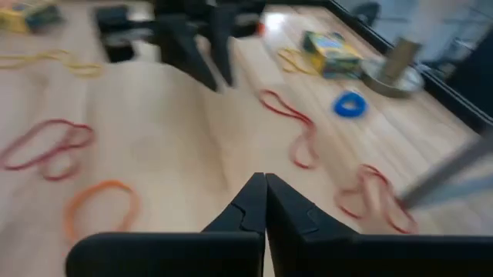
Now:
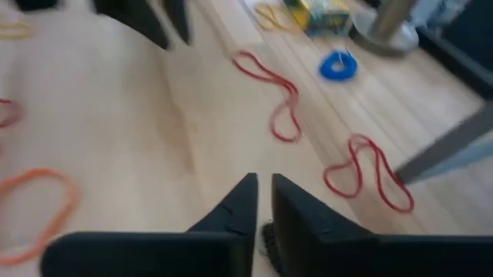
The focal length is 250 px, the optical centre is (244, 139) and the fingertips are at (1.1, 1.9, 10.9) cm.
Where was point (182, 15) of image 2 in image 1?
[226, 62]
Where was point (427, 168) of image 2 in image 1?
[425, 196]
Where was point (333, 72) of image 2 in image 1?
[345, 110]
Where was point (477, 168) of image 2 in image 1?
[475, 200]
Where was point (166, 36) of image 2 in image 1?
[215, 81]
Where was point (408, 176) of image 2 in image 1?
[411, 203]
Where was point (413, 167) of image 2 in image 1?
[414, 194]
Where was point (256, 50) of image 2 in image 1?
[278, 89]
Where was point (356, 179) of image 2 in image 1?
[364, 203]
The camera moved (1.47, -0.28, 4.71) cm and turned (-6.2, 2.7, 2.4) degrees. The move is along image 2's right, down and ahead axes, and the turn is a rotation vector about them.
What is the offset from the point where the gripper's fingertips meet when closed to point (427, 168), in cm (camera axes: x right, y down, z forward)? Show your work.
Match in image 1: (425, 196)
Lens distortion: small
With the camera's turn undone = (425, 196) rotated by (6.2, -2.7, -2.4) degrees = (406, 160)
Shift in x = 406 − 427 = -21 px
Pixels from centre = 406 − 244 = 162 px
Depth = (focal length × move right − pixels from centre × move ahead) / shift = (250 × 1.47 − 162 × 4.71) / (-21) = (367.5 − 763.02) / (-21) = -395.52 / (-21) = 18.8 cm
Right of the camera ≈ 14.0 cm
Down from the camera ≈ 2.2 cm
From the fingertips = (right, down, depth) − fingertips = (14.0, 2.2, 18.8) − (1.1, 1.9, 10.9) = (12.9, 0.3, 7.9) cm
Is that point where the fingertips would close? no
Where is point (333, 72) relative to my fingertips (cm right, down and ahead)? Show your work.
Match in image 1: (345, 110)
Lens distortion: small
With the camera's turn undone = (345, 110) rotated by (6.2, -2.7, -2.4) degrees = (331, 79)
Shift in y = 79 − 72 = 7 px, too small to triangulate
Estimated depth ≈ 29.8 cm
Right of the camera = (x − centre x) × depth / focal length = (333 − 244) × 29.8 / 250 = 10.6 cm
Down from the camera = (y − centre y) × depth / focal length = (72 − 139) × 29.8 / 250 = -8.0 cm
From the fingertips = (right, down, depth) − fingertips = (10.6, -8.0, 29.8) − (1.1, 1.9, 10.9) = (9.5, -9.9, 18.9) cm
Is that point where the fingertips would close? no
